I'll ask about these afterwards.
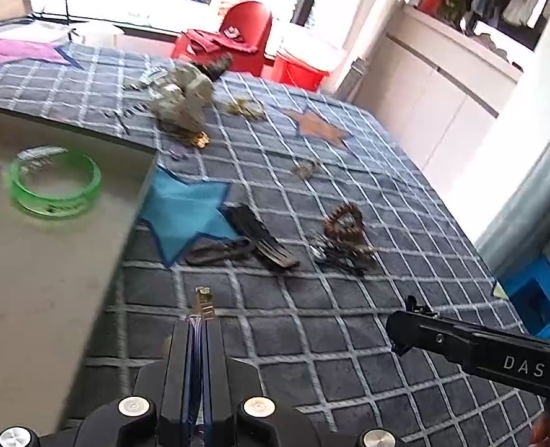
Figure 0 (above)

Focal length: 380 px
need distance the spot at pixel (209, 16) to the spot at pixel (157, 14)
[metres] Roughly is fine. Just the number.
0.3
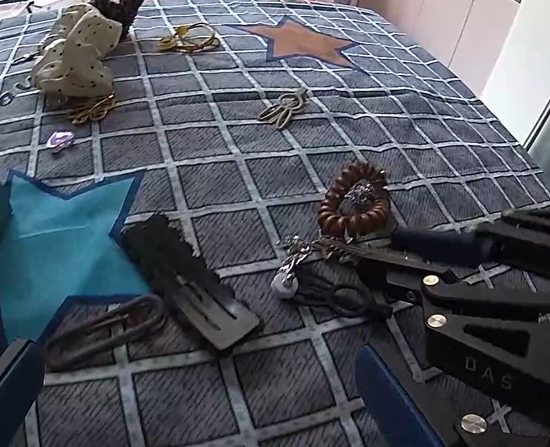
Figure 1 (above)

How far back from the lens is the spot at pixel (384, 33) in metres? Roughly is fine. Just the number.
0.5
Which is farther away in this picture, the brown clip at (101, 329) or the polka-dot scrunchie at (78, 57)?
polka-dot scrunchie
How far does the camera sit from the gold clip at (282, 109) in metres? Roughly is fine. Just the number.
0.3
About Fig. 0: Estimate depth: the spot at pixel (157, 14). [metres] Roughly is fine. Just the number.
2.0
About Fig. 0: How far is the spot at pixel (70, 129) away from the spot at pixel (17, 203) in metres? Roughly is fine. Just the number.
0.1
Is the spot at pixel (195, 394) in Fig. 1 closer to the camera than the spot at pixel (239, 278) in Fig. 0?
yes
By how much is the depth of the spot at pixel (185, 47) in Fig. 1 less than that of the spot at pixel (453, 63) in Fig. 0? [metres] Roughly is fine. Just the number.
1.3
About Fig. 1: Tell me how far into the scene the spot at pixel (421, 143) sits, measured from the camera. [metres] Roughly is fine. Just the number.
0.3
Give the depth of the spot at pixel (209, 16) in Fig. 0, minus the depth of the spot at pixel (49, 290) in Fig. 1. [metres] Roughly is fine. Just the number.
1.9
